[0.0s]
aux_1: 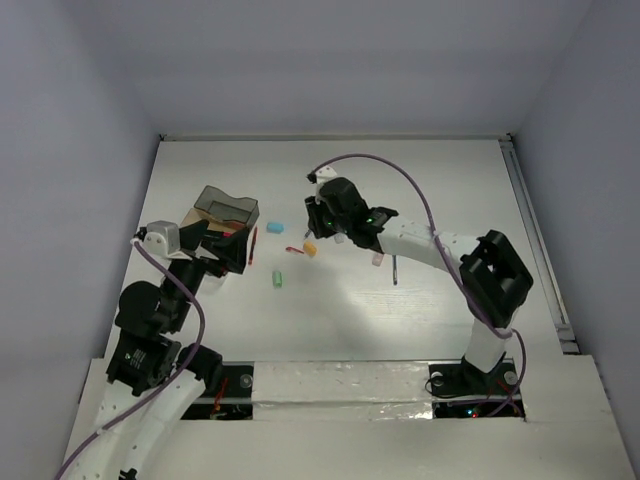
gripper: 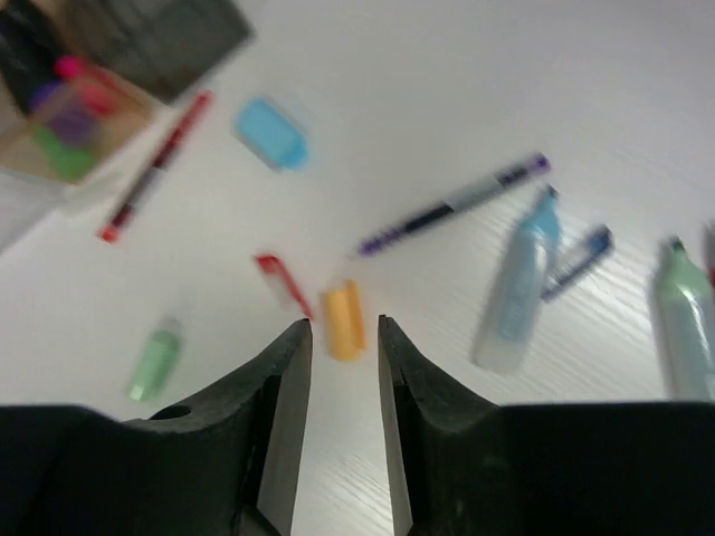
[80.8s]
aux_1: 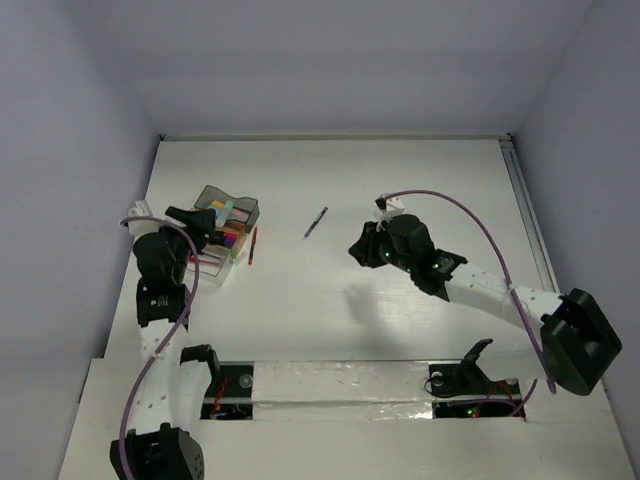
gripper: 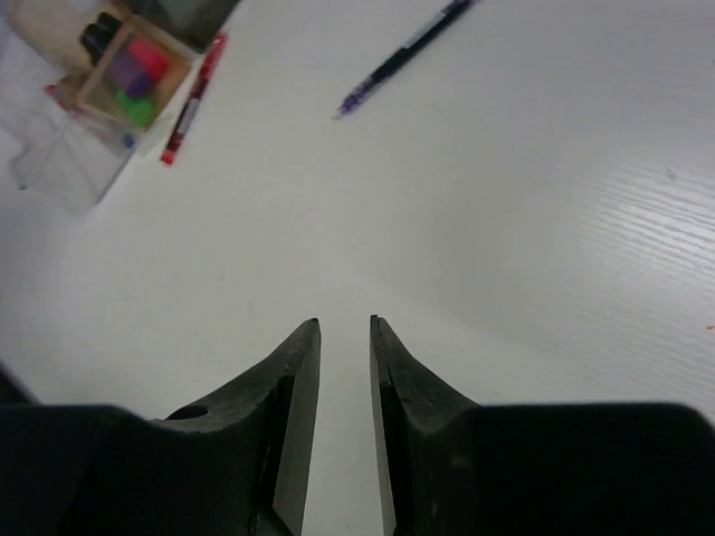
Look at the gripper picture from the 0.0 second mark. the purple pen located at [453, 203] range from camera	252mm
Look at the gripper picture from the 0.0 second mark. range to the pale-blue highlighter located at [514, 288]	240mm
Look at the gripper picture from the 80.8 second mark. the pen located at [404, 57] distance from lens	282mm
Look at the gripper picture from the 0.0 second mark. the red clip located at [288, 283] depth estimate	262mm
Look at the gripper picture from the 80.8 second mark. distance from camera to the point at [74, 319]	398mm
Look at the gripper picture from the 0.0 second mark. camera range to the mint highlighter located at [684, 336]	225mm
